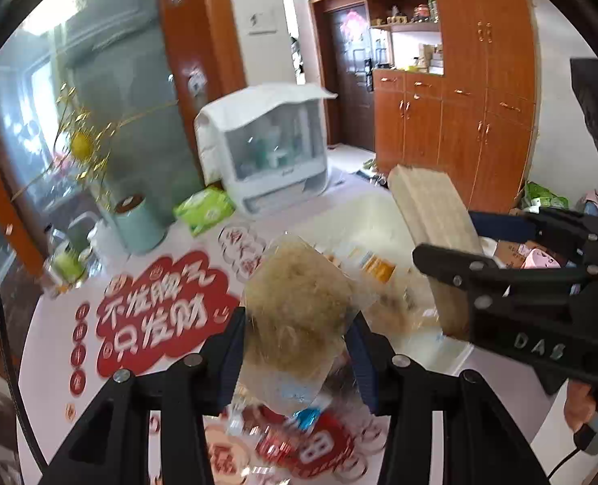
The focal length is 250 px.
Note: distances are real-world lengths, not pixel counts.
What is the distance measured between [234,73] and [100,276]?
2.154ft

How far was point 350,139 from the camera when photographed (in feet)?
10.153

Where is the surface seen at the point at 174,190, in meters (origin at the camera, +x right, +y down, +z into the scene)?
(-0.360, -0.154, 0.650)

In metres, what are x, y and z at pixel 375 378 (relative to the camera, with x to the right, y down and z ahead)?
(0.025, 0.044, 0.069)

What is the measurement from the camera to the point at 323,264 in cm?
12.2

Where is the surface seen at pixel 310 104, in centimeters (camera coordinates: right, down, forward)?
(2.8, -31.9, 51.0)

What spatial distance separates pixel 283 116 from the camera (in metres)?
0.506

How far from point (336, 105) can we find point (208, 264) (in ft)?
10.323

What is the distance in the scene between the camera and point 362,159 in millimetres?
2703

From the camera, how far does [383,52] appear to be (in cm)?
190.6

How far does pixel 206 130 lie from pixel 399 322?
0.571 meters

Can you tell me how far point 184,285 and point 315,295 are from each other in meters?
0.421

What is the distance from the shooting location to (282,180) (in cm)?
55.5

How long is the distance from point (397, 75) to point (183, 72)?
174.1 centimetres

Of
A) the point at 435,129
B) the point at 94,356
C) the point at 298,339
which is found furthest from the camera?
the point at 435,129

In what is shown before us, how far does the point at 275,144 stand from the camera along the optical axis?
0.536 m

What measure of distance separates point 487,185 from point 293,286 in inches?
72.38

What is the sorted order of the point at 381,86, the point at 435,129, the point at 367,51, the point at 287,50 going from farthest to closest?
the point at 367,51
the point at 381,86
the point at 435,129
the point at 287,50

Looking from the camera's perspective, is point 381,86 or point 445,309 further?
point 381,86

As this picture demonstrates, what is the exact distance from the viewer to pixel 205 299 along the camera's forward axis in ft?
1.385

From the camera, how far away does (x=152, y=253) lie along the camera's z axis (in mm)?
556

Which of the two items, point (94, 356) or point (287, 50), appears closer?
point (94, 356)
